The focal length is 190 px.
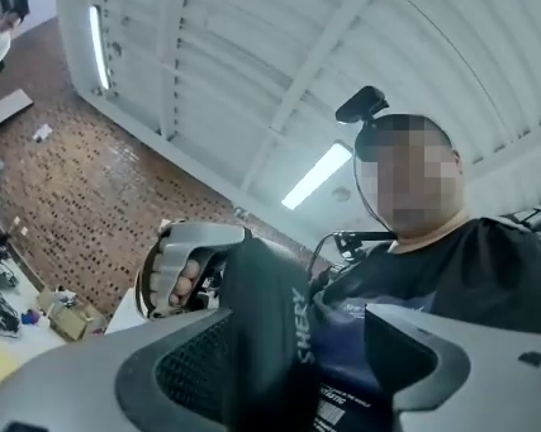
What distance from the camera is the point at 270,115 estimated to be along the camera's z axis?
6.369 feet

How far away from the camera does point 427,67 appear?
2.968 feet

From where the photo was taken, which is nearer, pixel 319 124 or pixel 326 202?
pixel 319 124

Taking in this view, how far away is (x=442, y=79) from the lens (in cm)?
89.7

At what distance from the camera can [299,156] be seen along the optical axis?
7.256ft

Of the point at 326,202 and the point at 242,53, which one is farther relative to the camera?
the point at 326,202

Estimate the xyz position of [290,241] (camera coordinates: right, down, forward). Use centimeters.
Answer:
(30.8, 39.4, 292.7)

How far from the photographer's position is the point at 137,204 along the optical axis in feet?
7.671

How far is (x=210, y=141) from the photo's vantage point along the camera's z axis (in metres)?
2.692

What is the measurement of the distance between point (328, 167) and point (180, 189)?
2.053 m

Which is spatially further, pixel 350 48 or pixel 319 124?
pixel 319 124

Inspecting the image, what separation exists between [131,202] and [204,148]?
1318mm

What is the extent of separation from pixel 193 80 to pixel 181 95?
18.32 inches

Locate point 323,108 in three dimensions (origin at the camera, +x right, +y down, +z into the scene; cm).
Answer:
(47.7, -102.1, 160.7)

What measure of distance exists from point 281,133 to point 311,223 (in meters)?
1.677

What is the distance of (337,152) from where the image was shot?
1429 millimetres

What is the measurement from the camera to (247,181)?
2.725m
